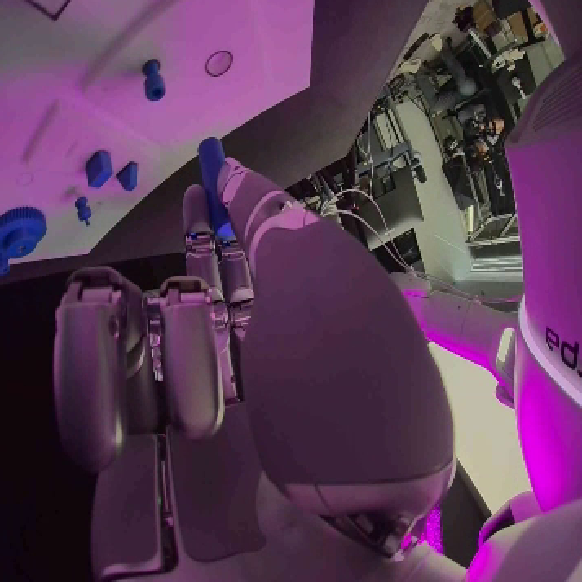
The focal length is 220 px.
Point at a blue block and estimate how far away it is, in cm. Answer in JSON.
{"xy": [100, 167], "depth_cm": 13.5}
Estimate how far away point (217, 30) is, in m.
0.107
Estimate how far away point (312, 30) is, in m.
0.145
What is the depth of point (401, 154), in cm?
124.1
